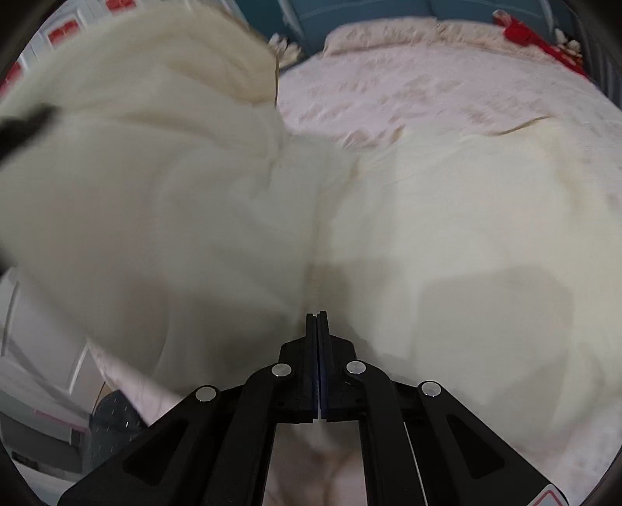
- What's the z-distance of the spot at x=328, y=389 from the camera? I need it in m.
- 0.074 metres
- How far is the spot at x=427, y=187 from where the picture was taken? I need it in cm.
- 18.7 centimetres
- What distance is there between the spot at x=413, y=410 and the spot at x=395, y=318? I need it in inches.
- 3.8 inches
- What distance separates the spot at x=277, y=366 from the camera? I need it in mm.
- 81 millimetres
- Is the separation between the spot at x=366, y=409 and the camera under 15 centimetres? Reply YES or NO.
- YES
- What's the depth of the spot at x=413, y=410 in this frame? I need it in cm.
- 6.3 centimetres
